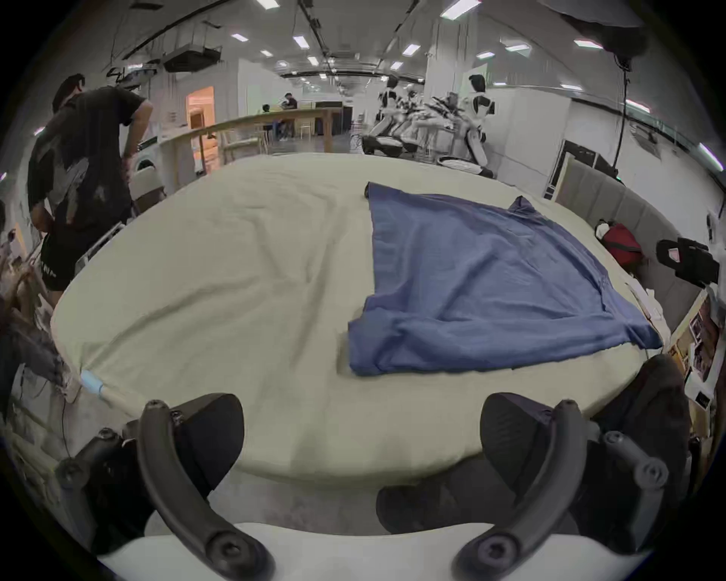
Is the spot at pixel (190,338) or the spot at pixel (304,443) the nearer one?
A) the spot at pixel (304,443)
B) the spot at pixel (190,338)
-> A) the spot at pixel (304,443)
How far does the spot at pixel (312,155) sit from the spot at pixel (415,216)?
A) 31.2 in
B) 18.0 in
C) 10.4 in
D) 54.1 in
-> A) 31.2 in
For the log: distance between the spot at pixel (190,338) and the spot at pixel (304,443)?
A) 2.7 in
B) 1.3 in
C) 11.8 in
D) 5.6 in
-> D) 5.6 in
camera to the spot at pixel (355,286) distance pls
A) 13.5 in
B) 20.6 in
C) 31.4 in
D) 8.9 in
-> D) 8.9 in
